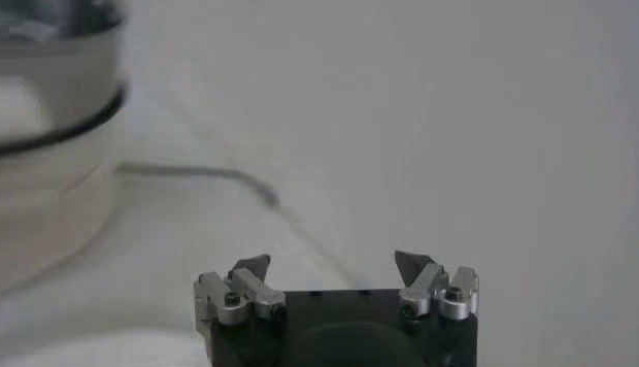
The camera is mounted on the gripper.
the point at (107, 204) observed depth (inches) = 16.1
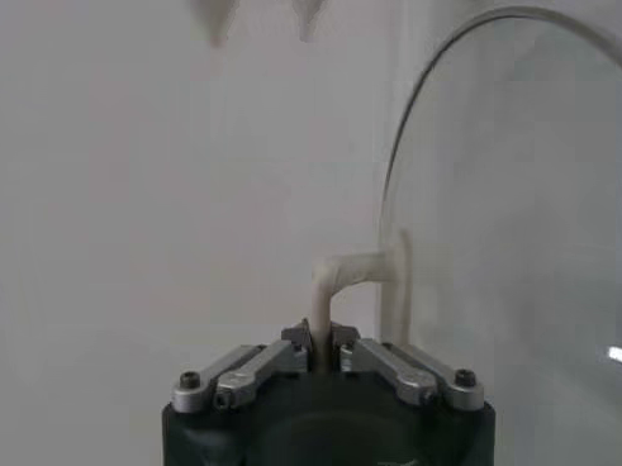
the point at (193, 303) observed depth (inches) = 20.3
